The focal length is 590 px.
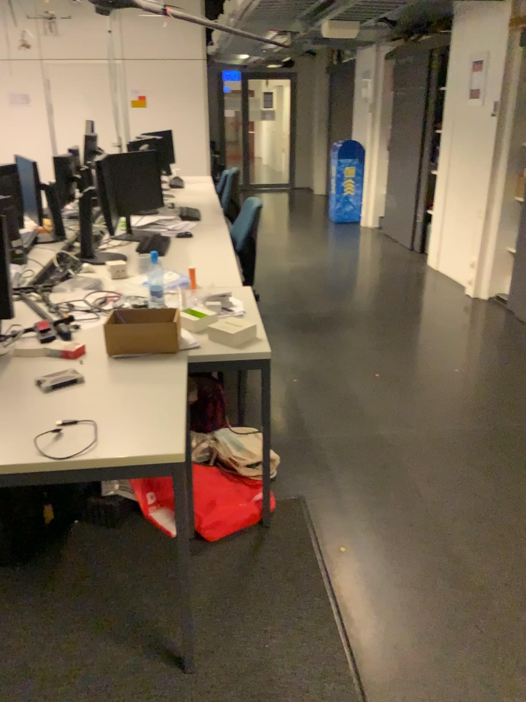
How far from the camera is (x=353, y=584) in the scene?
1.96 metres

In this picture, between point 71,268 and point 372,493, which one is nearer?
point 372,493

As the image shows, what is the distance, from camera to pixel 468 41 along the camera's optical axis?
4473 mm

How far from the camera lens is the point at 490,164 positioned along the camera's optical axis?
14.7 feet

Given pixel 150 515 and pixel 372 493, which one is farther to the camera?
pixel 372 493

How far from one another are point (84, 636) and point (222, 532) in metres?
0.57

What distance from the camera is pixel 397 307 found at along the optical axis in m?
4.67

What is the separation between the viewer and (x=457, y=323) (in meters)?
4.32

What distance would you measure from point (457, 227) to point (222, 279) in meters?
2.86

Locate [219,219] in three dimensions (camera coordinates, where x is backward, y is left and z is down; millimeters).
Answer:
(-4277, 311, -903)

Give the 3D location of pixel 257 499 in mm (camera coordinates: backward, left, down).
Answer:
(-2248, 17, 596)

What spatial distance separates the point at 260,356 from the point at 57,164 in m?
2.88

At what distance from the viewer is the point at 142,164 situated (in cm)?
381

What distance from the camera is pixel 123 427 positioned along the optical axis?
1494 mm

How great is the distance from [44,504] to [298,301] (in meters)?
2.95

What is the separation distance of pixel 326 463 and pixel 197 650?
1.10 m

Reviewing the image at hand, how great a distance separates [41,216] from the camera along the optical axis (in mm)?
3365

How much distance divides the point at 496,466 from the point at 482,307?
2309 millimetres

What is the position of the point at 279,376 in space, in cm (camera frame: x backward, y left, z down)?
(-352, -11, 19)

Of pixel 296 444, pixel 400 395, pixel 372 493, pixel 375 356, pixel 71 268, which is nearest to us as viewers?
pixel 372 493

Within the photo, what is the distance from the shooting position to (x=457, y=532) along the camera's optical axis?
220cm

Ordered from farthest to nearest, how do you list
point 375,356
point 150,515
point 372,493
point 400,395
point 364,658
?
point 375,356 > point 400,395 > point 372,493 > point 150,515 > point 364,658

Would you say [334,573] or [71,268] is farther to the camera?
[71,268]
